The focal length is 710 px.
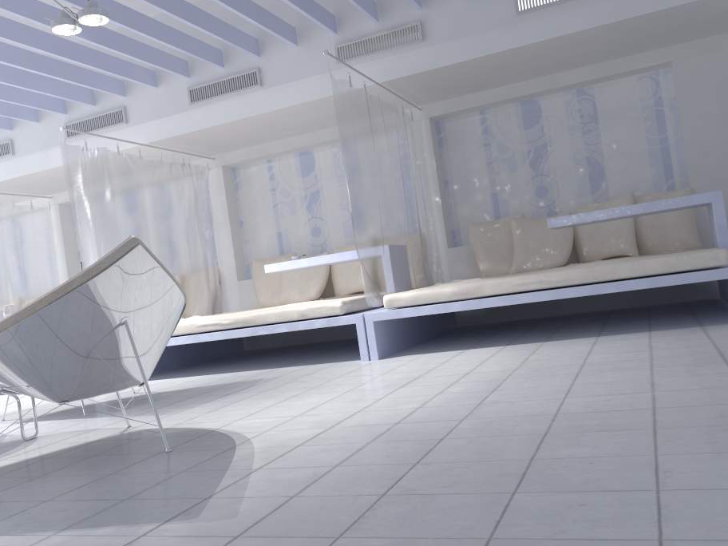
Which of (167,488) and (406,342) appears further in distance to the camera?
(406,342)

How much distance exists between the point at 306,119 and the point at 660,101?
9.68 ft

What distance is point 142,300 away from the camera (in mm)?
2551

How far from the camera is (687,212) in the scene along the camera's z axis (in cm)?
551

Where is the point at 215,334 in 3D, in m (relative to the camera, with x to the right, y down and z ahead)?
(-1.02, 0.42, 4.87)

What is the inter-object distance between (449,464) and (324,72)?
4.41 metres

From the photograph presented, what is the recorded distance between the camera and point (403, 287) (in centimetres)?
515

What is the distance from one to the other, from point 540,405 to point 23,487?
5.46 feet

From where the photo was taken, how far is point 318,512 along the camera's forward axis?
59.7 inches

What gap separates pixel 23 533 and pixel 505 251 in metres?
4.87

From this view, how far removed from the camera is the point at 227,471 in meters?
2.01

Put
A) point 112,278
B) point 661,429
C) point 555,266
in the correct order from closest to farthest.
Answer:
point 661,429, point 112,278, point 555,266

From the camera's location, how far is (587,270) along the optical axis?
13.0ft

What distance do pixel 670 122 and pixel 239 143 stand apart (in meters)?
3.81

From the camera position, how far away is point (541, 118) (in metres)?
6.18

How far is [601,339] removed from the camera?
12.8 feet

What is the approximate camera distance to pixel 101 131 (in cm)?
645

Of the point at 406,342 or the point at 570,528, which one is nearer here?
the point at 570,528

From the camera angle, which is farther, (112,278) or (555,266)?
(555,266)

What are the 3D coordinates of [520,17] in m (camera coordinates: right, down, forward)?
(1.11, -1.81, 5.04)

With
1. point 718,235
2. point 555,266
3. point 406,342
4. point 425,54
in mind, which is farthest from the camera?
point 555,266

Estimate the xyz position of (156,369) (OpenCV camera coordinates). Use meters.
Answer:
(-1.72, 0.80, 5.82)

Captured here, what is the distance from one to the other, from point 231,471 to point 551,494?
3.14ft
